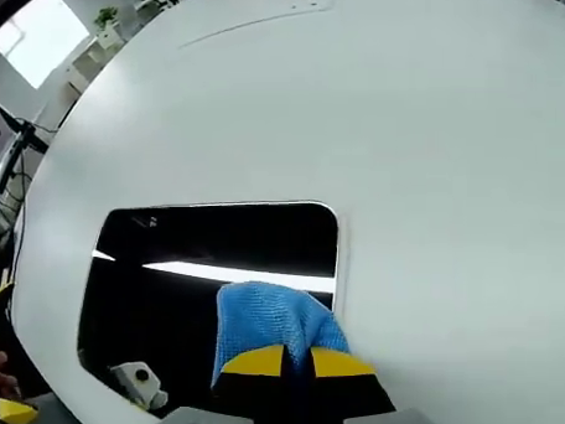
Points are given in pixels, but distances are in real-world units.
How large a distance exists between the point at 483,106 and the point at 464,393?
217 millimetres

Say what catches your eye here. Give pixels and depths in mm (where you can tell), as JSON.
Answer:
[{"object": "blue cleaning cloth", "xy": [271, 315], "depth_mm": 107}, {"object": "mirror", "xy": [207, 270]}, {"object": "white bench", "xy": [467, 177], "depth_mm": 140}]

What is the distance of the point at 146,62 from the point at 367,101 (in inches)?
18.07

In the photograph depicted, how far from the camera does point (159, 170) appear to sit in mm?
225

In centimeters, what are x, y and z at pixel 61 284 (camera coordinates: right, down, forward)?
(-25.6, 7.8, 21.1)

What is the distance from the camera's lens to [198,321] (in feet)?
0.472

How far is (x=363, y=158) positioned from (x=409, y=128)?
0.047 meters

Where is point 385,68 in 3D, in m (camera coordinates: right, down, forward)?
(0.097, -0.138, 0.207)

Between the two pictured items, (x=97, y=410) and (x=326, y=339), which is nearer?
(x=326, y=339)

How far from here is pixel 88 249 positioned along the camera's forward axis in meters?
0.214

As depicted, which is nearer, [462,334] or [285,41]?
[462,334]

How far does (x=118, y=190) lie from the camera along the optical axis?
23.6 cm

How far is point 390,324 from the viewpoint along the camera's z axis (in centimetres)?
11.8

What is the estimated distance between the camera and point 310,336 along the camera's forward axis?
10.3 cm

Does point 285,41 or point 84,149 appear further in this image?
point 84,149

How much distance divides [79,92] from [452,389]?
5.247 meters

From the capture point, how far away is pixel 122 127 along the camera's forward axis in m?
0.303

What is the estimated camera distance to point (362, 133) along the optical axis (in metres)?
0.178
